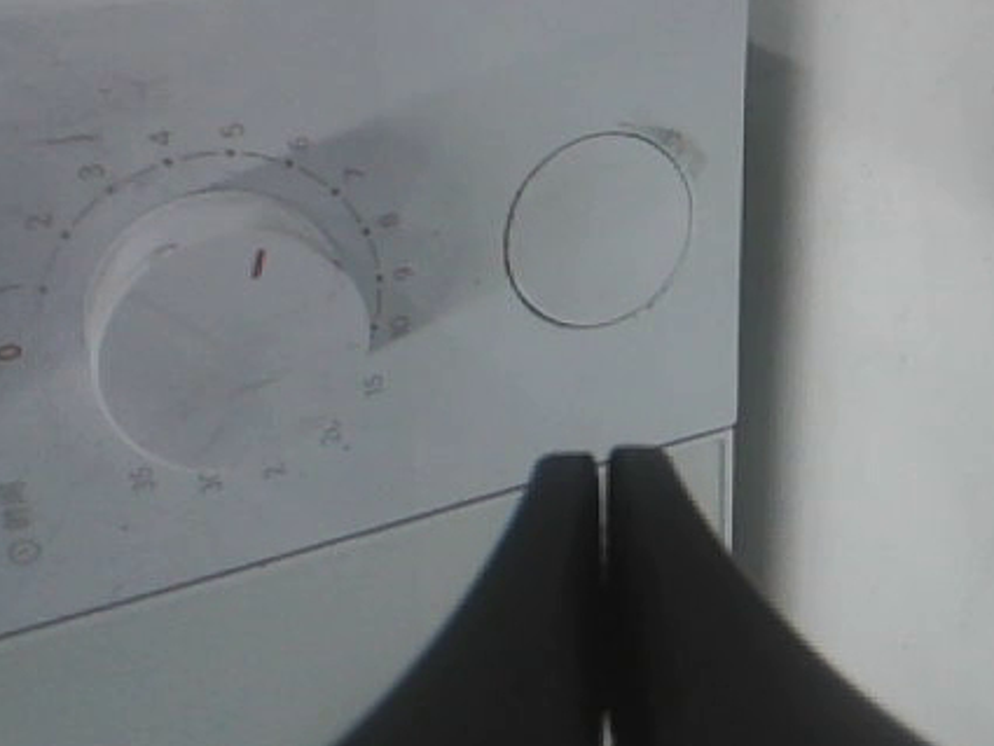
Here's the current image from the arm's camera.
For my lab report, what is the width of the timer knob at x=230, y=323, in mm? 35 millimetres.
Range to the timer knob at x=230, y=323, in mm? 160 millimetres.
